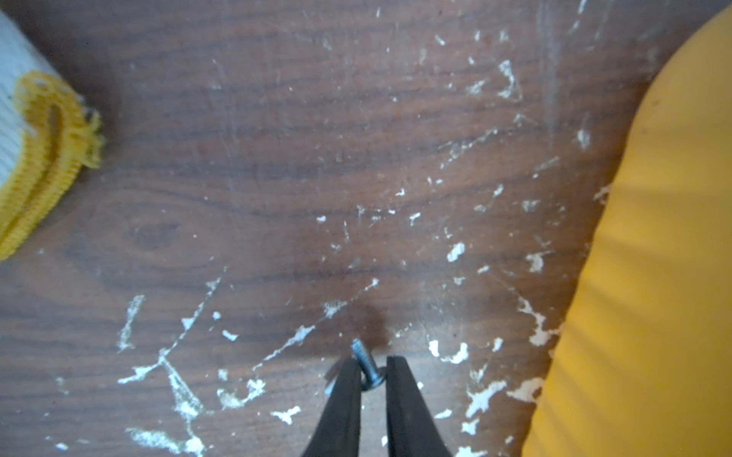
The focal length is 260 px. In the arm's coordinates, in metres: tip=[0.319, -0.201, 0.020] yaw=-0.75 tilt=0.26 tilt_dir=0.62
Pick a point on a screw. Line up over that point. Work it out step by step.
Screw: at (374, 373)
Spot straight below the gripper: (369, 370)
Error right in the picture ≈ 0.003 m
Error up in the picture ≈ -0.002 m
Picture right, in the arm's axes = (cos(yaw), sin(yaw)) = (cos(-0.75), sin(-0.75)) = (0.732, -0.682)
Picture up, in the arm's axes = (-sin(yaw), cos(yaw)) = (0.682, 0.732)
Move = error right × picture right + error up × picture up = 0.003 × (0.732, -0.682) + (-0.002) × (0.682, 0.732) = (0.001, -0.004) m
Target = tip + move = (0.319, -0.201) + (0.001, -0.004) = (0.320, -0.205) m
Length of the move = √(0.001² + (-0.004)²) = 0.004 m
Lined up already (within 0.02 m)? 0.004 < 0.02, so yes
